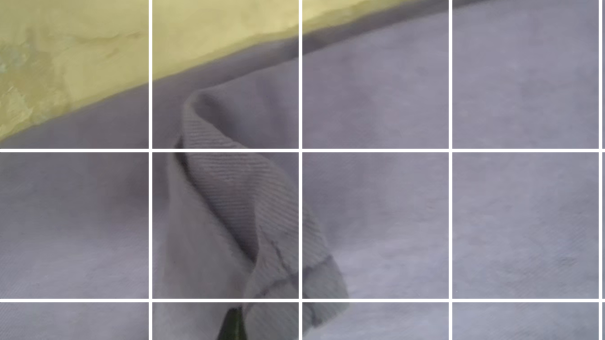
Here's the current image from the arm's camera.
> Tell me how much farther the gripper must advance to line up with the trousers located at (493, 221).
~0.029 meters.
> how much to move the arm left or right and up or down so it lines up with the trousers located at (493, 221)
Right by 0.089 meters / up by 0.016 meters.
